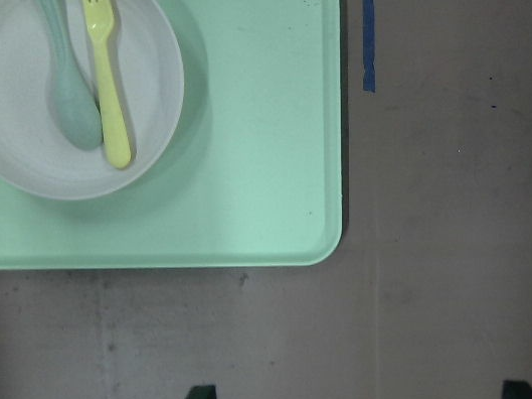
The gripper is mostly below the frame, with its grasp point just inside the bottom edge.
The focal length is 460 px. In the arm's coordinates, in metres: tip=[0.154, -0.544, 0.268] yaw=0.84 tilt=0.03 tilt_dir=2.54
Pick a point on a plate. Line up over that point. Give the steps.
Plate: pixel (39, 162)
Going straight down, the gripper lands at: (337, 270)
Offset right in the picture ≈ -0.264 m
Offset up in the picture ≈ 0.101 m
Picture right, in the arm's axes = (cos(yaw), sin(yaw)) = (cos(0.84), sin(0.84)) = (0.667, 0.745)
Picture up, in the arm's axes = (-sin(yaw), cos(yaw)) = (-0.745, 0.667)
Move = offset right × picture right + offset up × picture up = -0.264 × (0.667, 0.745) + 0.101 × (-0.745, 0.667) = (-0.251, -0.129) m
Target = tip + move = (0.154, -0.544) + (-0.251, -0.129) = (-0.097, -0.673) m
Length of the move = √((-0.251)² + (-0.129)²) = 0.282 m
Lined up before moving (within 0.02 m)? 0.282 ≥ 0.02, so no
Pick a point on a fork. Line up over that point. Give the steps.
Fork: pixel (97, 4)
Going straight down, the gripper lands at: (337, 270)
Offset right in the picture ≈ -0.198 m
Offset up in the picture ≈ 0.230 m
Picture right, in the arm's axes = (cos(yaw), sin(yaw)) = (cos(0.84), sin(0.84)) = (0.667, 0.745)
Picture up, in the arm's axes = (-sin(yaw), cos(yaw)) = (-0.745, 0.667)
Move = offset right × picture right + offset up × picture up = -0.198 × (0.667, 0.745) + 0.230 × (-0.745, 0.667) = (-0.303, 0.006) m
Target = tip + move = (0.154, -0.544) + (-0.303, 0.006) = (-0.149, -0.538) m
Length of the move = √((-0.303)² + 0.006²) = 0.303 m
Lined up before moving (within 0.02 m)? 0.303 ≥ 0.02, so no
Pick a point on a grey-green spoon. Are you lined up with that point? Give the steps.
Grey-green spoon: pixel (76, 114)
Going straight down, the gripper lands at: (337, 270)
Offset right in the picture ≈ -0.225 m
Offset up in the picture ≈ 0.142 m
Picture right, in the arm's axes = (cos(yaw), sin(yaw)) = (cos(0.84), sin(0.84)) = (0.667, 0.745)
Picture up, in the arm's axes = (-sin(yaw), cos(yaw)) = (-0.745, 0.667)
Move = offset right × picture right + offset up × picture up = -0.225 × (0.667, 0.745) + 0.142 × (-0.745, 0.667) = (-0.256, -0.073) m
Target = tip + move = (0.154, -0.544) + (-0.256, -0.073) = (-0.102, -0.617) m
Length of the move = √((-0.256)² + (-0.073)²) = 0.266 m
Lined up (within 0.02 m)? 0.266 ≥ 0.02, so no
